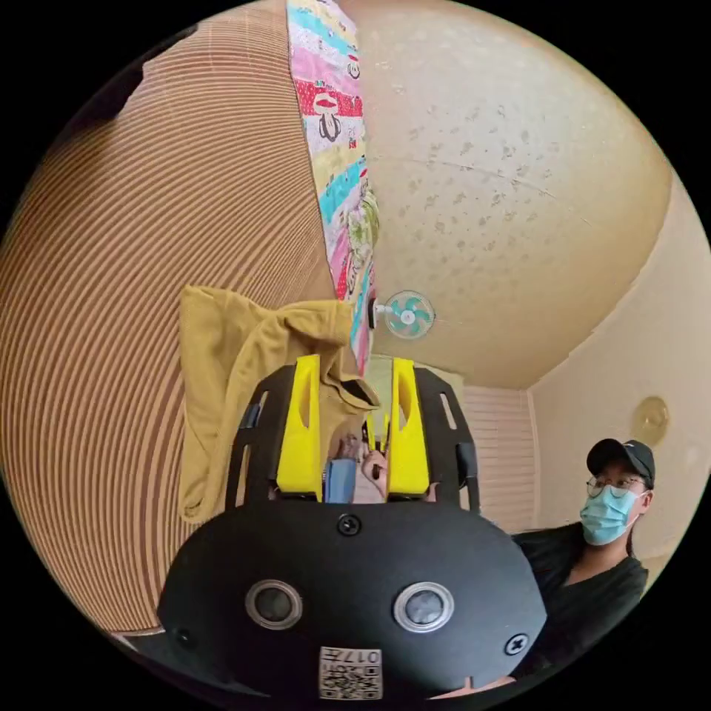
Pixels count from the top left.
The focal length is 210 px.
what is distance between pixel (527, 296) and pixel (227, 285)
(Unit: inches)
79.8 inches.
Depth to pixel (227, 285), please. (Unit: inches)
9.9 inches.
How distant is pixel (292, 280) from pixel (454, 297) (inches)?
60.7 inches.
Farther one, pixel (292, 280) or pixel (454, 297)?
Pixel (454, 297).
How far does pixel (421, 205) lie from the point of view of this shot (inches)?
39.3 inches.
